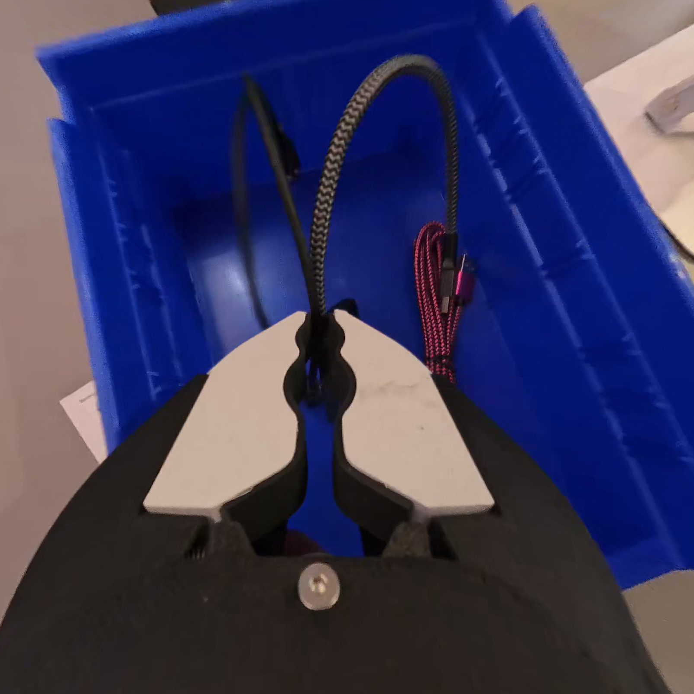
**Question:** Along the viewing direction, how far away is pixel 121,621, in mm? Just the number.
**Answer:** 44

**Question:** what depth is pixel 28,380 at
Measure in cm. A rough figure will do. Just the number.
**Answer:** 20

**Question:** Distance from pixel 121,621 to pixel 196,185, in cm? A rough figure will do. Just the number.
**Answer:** 24

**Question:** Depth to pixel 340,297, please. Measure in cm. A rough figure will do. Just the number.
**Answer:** 23

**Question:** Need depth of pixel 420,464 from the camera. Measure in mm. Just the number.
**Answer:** 72

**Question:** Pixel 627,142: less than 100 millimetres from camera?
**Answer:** no

